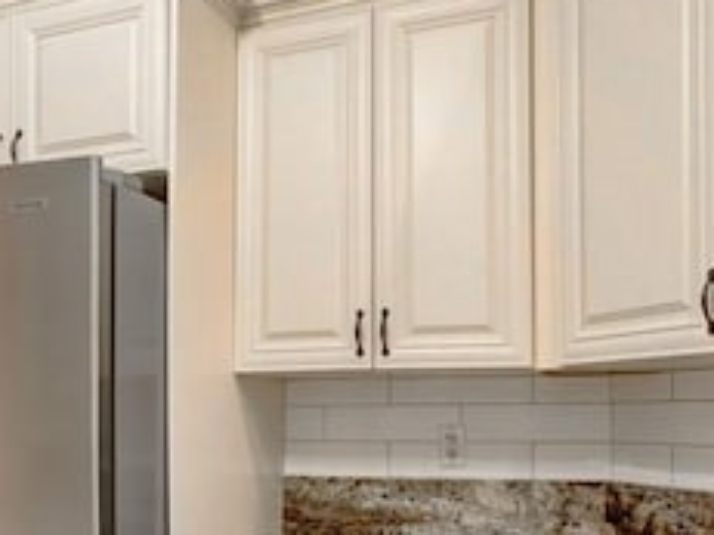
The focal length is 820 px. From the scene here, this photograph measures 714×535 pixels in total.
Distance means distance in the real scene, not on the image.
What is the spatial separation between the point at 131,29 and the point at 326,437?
1229mm

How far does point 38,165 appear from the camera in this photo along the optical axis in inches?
70.8

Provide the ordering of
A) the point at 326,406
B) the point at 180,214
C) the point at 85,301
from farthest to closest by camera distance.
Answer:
the point at 326,406
the point at 180,214
the point at 85,301

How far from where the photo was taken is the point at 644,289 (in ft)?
5.73

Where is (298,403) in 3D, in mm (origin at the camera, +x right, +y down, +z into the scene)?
(-185, 434, 2525)

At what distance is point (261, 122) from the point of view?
7.78 feet

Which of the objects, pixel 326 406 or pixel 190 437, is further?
pixel 326 406

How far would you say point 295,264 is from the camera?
2.26 metres

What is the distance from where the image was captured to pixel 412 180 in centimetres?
220

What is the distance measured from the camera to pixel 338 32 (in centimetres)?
233

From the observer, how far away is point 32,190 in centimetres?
180

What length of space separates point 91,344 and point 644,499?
142 cm

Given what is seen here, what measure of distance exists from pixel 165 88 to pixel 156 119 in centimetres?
8

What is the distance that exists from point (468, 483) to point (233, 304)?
838mm

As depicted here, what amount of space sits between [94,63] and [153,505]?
113 cm

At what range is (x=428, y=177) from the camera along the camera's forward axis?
7.17ft

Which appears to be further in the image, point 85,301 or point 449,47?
point 449,47

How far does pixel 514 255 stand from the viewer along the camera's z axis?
81.7 inches

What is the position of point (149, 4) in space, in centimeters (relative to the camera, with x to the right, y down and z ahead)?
(-51, -62, 216)

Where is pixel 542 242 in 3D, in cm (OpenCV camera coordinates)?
(45, -5, 207)

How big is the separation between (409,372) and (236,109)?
0.88 meters

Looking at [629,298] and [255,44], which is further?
[255,44]

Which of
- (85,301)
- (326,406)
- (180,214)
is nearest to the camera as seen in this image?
(85,301)
